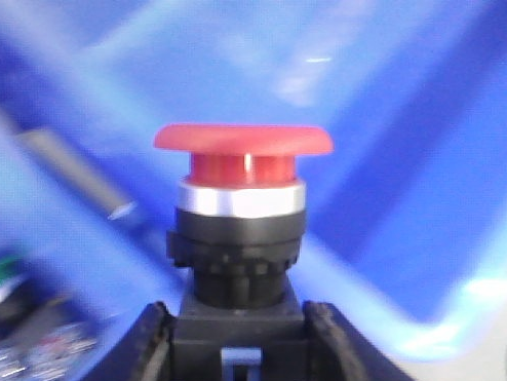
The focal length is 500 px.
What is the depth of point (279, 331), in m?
0.102
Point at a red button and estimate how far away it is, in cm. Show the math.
Pixel: (234, 156)
Edges: (243, 125), (243, 187)
Size in pixels = 187 - 125 = 62 px
True size: about 1.2 cm
Distance from the camera = focal length * true size / size in pixels = 500 * 1.2 / 62 = 9.7 cm
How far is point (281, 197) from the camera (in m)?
0.099
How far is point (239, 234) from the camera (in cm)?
9.8
